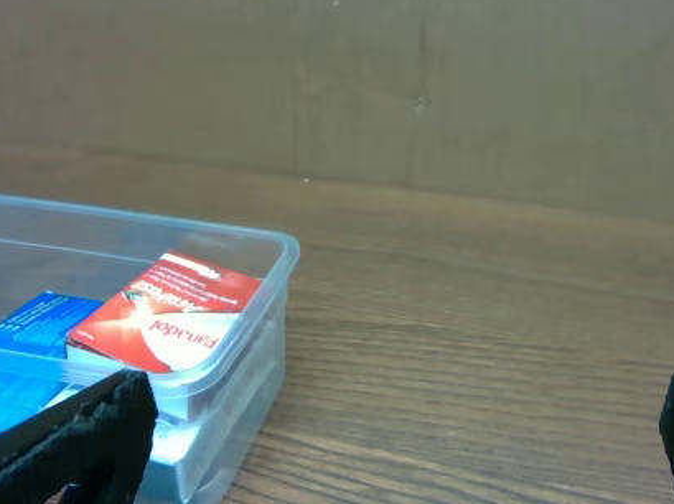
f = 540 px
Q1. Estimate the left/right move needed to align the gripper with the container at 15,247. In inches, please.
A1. It comes to 10.6 in to the left.

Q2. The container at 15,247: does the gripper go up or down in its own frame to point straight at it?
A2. Move the gripper down.

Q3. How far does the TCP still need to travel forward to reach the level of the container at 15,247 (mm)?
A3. Estimated 249 mm.

